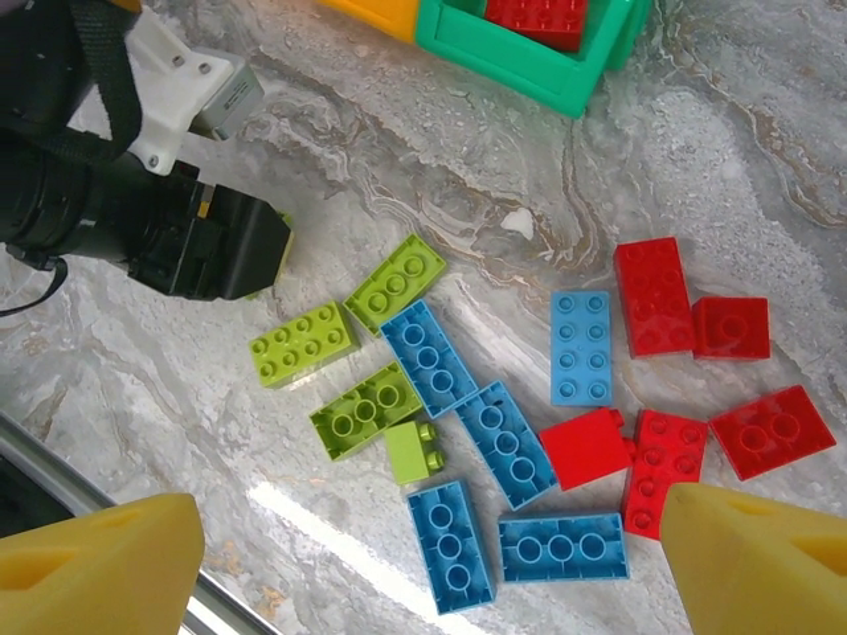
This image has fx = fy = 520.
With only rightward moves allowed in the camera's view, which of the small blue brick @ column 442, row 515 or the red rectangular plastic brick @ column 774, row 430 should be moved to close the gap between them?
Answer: the small blue brick
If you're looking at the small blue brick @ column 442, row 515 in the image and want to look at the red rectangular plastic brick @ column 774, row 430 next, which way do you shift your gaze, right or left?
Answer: right
